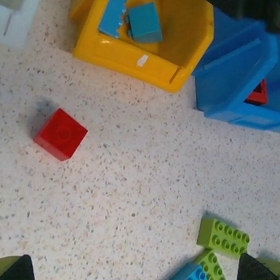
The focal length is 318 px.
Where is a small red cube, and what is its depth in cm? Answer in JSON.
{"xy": [60, 133], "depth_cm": 26.3}
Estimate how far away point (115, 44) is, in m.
0.281
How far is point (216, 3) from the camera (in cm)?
17.7
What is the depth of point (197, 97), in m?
0.388
